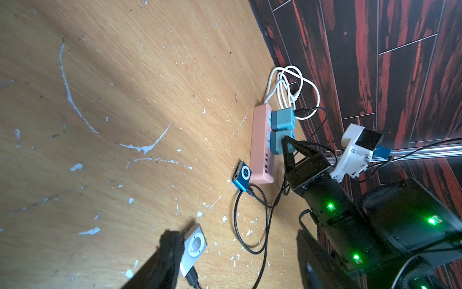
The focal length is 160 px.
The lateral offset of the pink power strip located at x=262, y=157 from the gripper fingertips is 4.9cm to the right.
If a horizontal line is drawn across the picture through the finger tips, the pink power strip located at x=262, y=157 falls above it.
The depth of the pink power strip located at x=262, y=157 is 30.6cm.
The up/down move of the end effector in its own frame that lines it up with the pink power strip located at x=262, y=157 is 6.7cm down.
